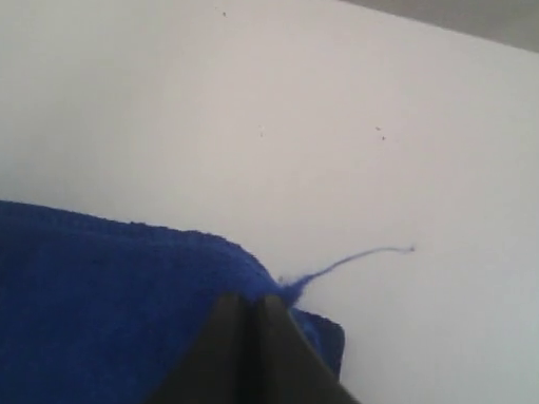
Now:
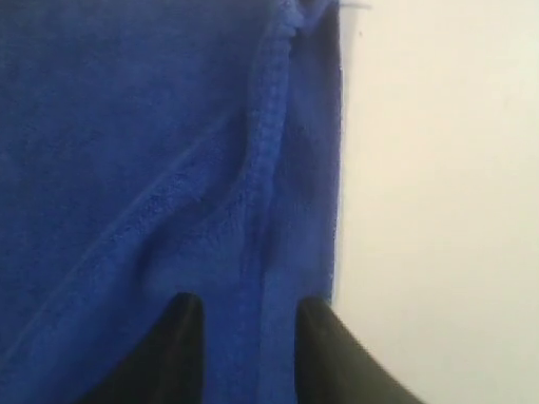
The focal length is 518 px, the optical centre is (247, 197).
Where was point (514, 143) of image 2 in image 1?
out of view
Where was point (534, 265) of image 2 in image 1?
out of view
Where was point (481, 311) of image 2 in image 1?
out of view
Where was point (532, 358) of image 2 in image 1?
out of view
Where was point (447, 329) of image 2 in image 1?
out of view
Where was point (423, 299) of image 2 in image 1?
out of view
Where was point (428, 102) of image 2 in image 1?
out of view
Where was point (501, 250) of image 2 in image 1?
out of view
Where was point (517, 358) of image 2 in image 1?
out of view
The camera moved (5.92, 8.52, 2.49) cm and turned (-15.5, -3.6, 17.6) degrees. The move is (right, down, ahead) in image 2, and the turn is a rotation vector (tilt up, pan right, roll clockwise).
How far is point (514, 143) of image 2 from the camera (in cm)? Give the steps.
In image 1: out of view, so can't triangulate
Estimated depth: about 16.6 cm
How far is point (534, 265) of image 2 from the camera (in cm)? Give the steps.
In image 1: out of view, so can't triangulate
Estimated depth: about 15.7 cm
